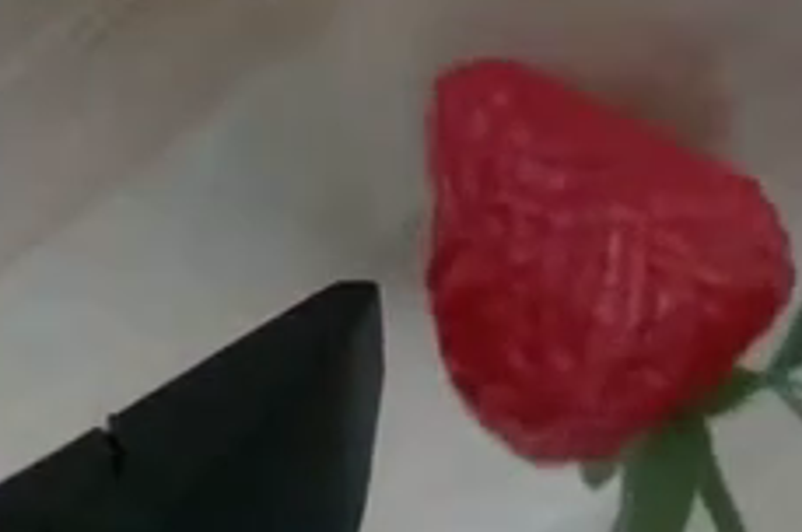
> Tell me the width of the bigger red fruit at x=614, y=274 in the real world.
2.7 cm.
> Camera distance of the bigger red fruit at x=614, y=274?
8.8 cm.
